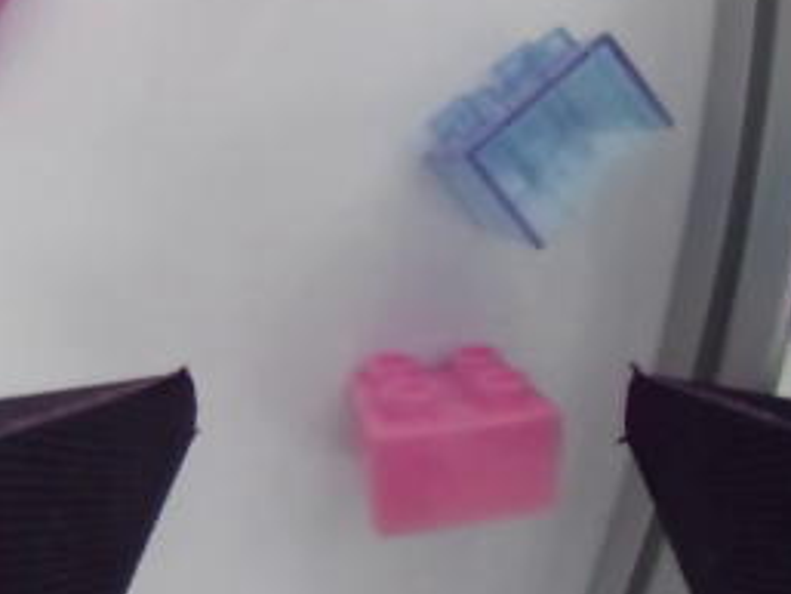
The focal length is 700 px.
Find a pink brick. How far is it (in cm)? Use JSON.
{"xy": [460, 441], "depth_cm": 10.4}
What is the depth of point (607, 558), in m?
0.143
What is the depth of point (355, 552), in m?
0.136
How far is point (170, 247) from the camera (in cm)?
12.4
